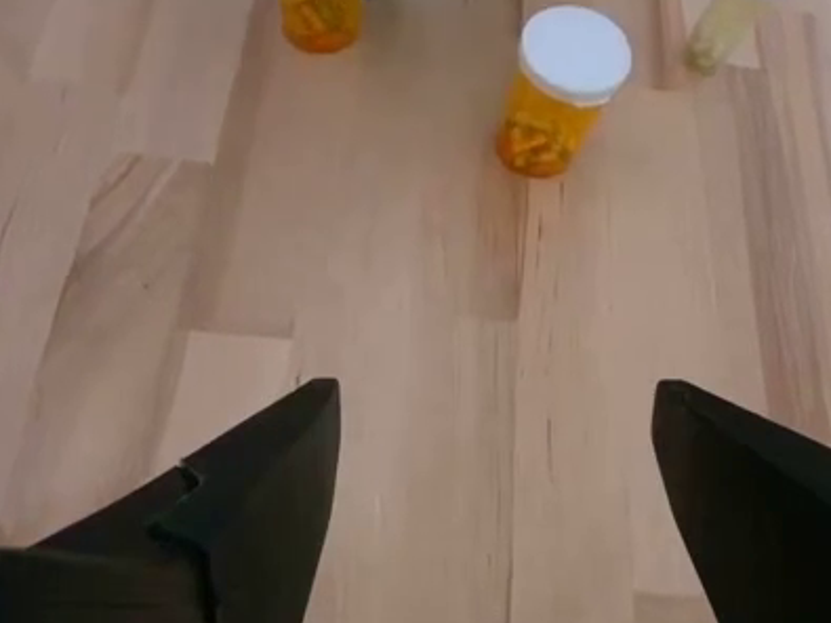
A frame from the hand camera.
How wide is the small orange medicine bottle near (575, 43) where the fingers would close on it? -> About 37 millimetres.
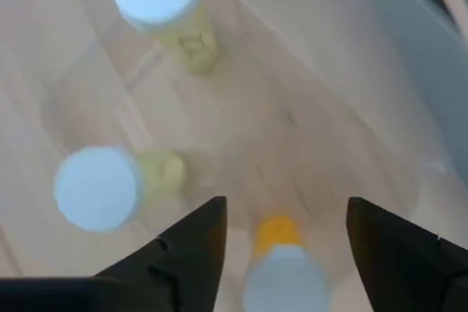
How wide is the white cap near (98, 187) where the fingers would close on it? -> About 29 millimetres.
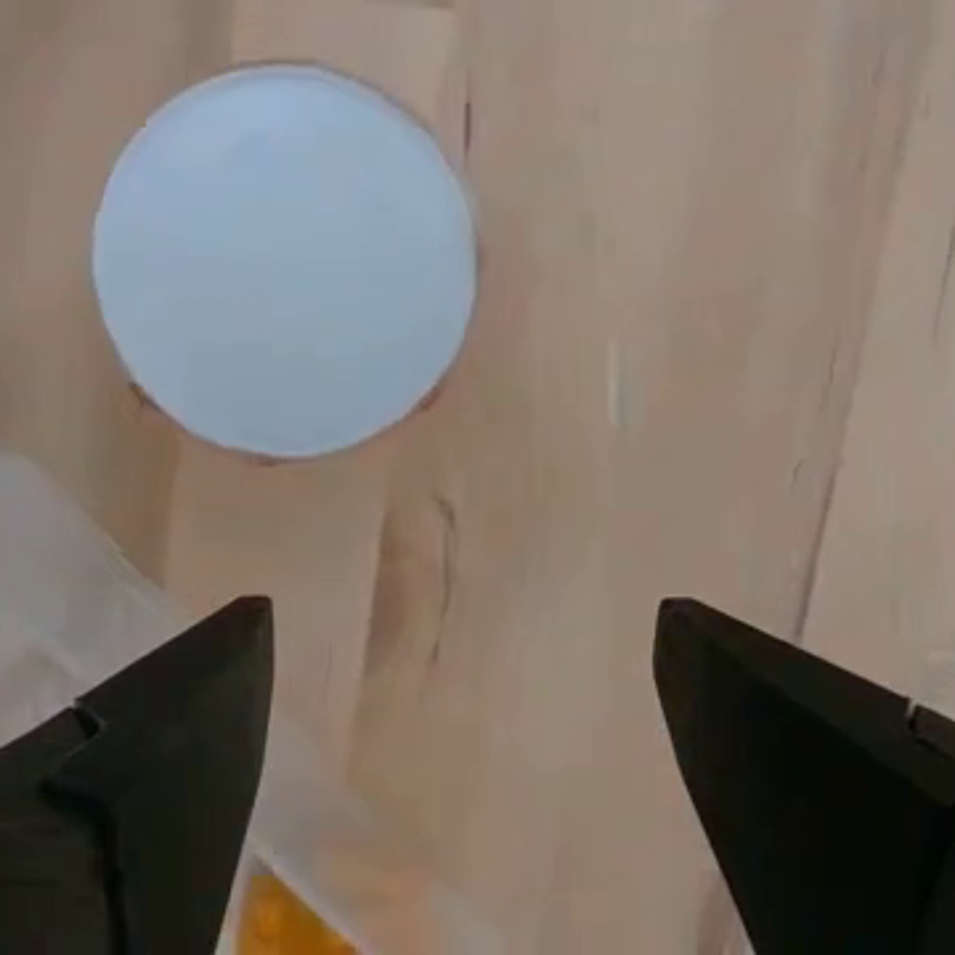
How wide is the white round cap near (285, 234) where the fingers would close on it? -> About 44 millimetres.
